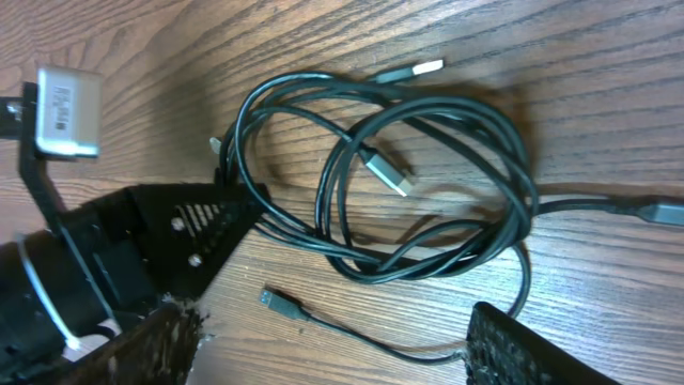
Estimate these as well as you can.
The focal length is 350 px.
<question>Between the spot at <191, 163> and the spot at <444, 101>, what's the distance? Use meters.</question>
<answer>About 0.207 m, straight-line.</answer>
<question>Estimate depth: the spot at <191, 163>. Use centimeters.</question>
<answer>28.0 cm or so.</answer>
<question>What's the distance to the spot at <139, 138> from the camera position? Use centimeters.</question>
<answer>About 30.0 cm from the camera.</answer>
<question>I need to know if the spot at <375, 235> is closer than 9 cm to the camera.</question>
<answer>No</answer>
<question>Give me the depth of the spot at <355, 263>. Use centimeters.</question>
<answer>Around 22.2 cm.</answer>
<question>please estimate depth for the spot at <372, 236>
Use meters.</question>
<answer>The spot at <372, 236> sits about 0.226 m away.</answer>
